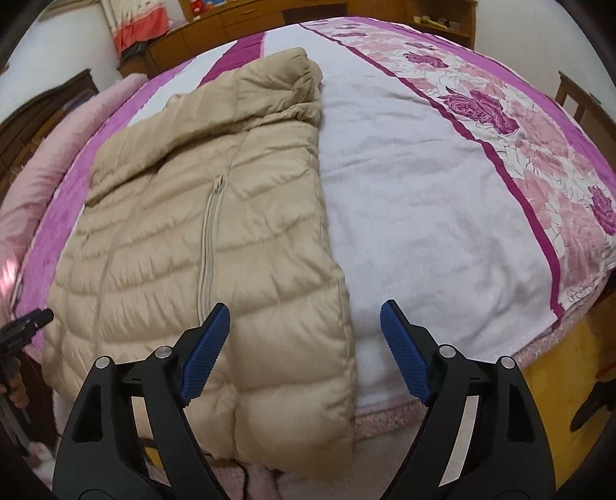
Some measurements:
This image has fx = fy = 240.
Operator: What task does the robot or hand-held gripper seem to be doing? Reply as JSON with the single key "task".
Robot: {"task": "folding a garment on a bed"}
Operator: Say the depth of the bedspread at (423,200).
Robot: approximately 168 millimeters
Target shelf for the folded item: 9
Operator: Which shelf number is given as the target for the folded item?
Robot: shelf 9
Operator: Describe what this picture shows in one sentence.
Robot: Two dark gripper fingers with blue pads reach over a bed where a beige quilted garment lies on a white, pink and purple floral cover.
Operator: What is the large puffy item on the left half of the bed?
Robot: a beige quilted jacket or coat
